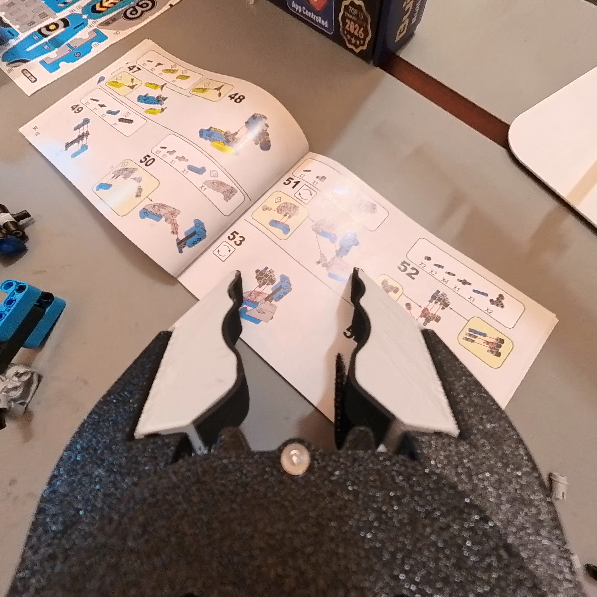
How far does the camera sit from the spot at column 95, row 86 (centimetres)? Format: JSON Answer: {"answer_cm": 20.0}
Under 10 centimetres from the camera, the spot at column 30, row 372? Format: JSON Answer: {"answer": false}
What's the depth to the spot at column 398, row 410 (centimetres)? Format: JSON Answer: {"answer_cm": 6.5}
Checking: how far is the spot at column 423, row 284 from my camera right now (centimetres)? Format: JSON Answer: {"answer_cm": 14.9}
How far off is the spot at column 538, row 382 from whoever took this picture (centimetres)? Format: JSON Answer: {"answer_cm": 13.5}
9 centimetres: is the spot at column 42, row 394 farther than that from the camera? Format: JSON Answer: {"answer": true}
